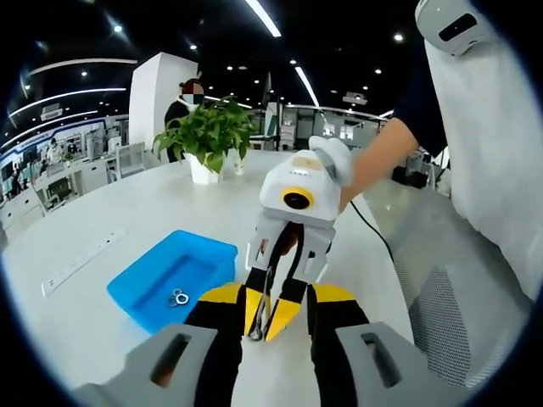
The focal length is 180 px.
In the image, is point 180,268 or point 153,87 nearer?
point 180,268

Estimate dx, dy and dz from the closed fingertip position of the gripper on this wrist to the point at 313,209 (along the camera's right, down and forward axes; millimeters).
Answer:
(31, -53, 42)

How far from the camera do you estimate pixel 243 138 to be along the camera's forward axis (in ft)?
1.946

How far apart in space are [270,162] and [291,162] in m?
1.043

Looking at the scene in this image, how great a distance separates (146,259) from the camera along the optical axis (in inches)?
7.85

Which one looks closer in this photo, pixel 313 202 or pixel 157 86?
pixel 313 202

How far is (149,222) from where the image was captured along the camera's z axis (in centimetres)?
37.1

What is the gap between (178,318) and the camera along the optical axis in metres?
0.166

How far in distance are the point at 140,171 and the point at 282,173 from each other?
8.540 ft

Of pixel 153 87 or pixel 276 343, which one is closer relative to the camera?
pixel 276 343

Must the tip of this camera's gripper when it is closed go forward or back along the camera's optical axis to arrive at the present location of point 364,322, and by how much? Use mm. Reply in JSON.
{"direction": "back", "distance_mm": 55}

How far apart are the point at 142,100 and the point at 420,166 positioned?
698.0 cm

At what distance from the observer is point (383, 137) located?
0.241m

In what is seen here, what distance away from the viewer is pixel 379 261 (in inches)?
11.64

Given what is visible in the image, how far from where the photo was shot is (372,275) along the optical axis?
0.853ft

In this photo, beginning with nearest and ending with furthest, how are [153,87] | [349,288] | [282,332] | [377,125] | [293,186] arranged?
1. [293,186]
2. [282,332]
3. [349,288]
4. [153,87]
5. [377,125]

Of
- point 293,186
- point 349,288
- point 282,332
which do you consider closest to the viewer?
point 293,186

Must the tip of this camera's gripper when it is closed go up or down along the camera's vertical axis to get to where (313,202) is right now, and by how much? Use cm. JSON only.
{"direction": "up", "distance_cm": 6.0}

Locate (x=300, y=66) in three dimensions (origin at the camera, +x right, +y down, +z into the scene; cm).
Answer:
(59.6, -318.2, 321.8)

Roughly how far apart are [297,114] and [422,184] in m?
4.379

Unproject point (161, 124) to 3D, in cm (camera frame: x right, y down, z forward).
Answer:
(-194.1, -136.8, 239.6)

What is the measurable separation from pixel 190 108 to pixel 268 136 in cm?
98.9

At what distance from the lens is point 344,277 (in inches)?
10.34

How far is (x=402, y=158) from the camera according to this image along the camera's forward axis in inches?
9.46

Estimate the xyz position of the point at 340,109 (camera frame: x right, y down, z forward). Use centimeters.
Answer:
(204.8, -294.4, 477.3)

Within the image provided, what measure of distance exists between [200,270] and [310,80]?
507.4 centimetres

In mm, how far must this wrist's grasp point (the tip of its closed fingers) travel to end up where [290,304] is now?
43
